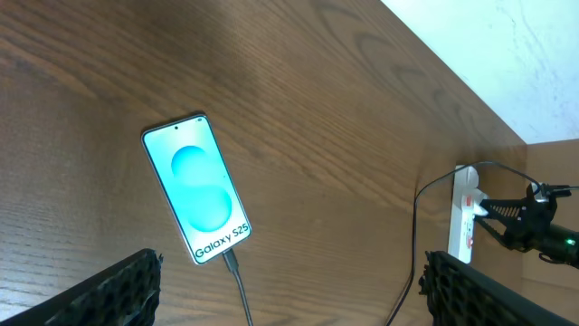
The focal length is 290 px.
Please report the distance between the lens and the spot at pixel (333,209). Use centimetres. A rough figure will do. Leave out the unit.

43

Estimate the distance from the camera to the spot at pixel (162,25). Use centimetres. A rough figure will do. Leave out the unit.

30

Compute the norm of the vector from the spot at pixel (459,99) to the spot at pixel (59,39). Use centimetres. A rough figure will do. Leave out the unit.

73

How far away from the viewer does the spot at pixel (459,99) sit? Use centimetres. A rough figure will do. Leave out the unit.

68

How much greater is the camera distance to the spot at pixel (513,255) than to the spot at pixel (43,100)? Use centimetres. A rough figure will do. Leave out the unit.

59

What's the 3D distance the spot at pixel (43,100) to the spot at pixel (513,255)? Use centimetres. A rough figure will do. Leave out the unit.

107

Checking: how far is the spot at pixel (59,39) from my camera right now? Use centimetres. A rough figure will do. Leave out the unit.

25

